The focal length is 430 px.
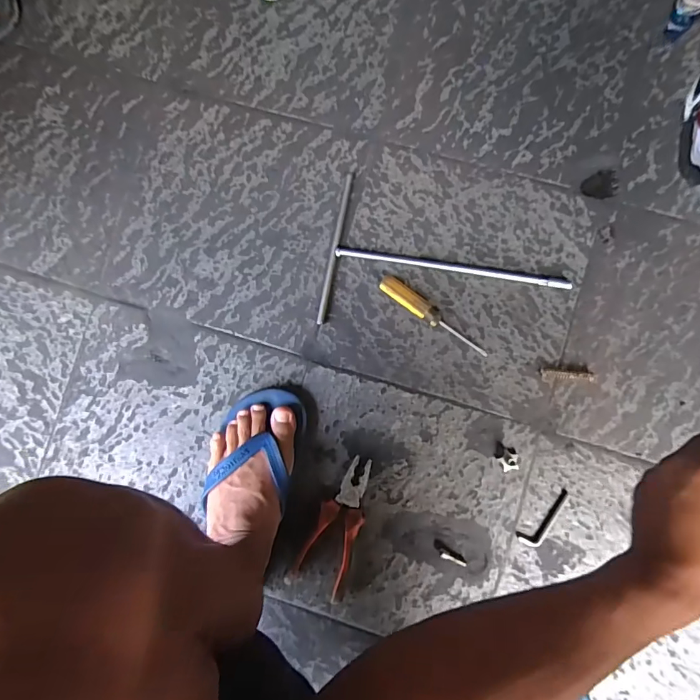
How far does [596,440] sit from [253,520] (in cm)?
41.3

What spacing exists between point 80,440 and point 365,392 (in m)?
0.378

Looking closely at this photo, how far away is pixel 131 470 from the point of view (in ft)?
1.850

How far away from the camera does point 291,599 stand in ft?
1.771

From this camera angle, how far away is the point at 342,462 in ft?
1.792

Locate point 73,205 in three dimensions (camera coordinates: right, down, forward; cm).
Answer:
(-37.6, -19.6, 59.0)

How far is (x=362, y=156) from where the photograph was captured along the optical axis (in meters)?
0.566

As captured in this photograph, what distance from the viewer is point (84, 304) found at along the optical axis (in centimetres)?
57.8

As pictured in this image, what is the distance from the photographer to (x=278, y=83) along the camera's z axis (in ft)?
1.901

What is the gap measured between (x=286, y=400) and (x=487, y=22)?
554 mm

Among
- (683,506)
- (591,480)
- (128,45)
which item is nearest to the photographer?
(683,506)

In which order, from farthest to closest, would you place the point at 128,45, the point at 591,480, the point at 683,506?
the point at 128,45 > the point at 591,480 > the point at 683,506

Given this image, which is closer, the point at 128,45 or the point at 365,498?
the point at 365,498

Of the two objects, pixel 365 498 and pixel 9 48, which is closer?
pixel 365 498

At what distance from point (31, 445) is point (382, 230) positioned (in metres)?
0.539

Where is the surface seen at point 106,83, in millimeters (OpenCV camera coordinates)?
(-331, -363, 592)

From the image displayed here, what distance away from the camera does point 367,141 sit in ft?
1.861

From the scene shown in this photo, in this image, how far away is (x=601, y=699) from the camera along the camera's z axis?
0.508m

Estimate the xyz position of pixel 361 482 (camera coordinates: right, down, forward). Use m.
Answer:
(0.014, 0.161, 0.529)

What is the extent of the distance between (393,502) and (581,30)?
0.646m

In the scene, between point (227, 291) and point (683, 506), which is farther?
point (227, 291)

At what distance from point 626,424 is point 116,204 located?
0.711 meters

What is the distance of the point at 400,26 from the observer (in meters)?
0.572
